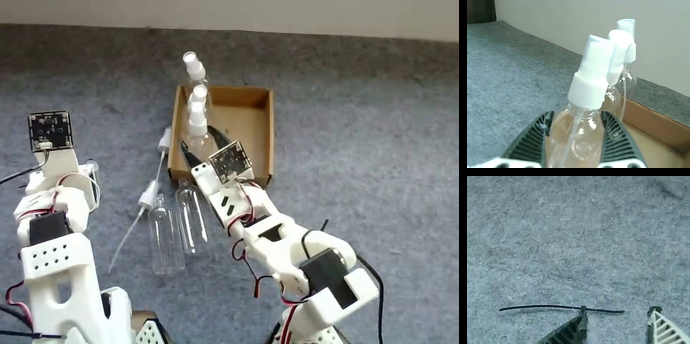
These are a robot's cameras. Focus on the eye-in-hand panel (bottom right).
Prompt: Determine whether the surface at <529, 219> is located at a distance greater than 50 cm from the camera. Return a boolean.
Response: false

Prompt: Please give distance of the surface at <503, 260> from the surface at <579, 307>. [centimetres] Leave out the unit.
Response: 9

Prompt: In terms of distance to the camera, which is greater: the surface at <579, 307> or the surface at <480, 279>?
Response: surface at <480, 279>

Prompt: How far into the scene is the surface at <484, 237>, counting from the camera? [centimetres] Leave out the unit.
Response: 29

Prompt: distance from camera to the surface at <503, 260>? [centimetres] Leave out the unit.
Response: 27

